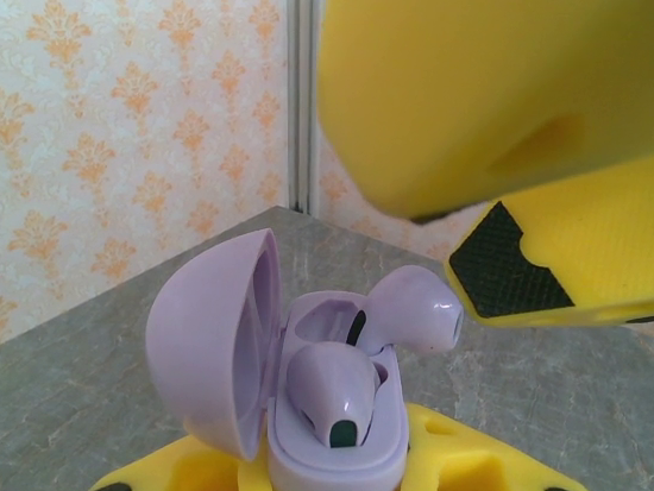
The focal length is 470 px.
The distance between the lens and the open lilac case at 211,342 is 58mm.
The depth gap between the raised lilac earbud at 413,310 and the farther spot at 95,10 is 392mm.
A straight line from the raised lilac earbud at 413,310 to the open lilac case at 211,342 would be 33mm long.
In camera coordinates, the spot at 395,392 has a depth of 70mm.
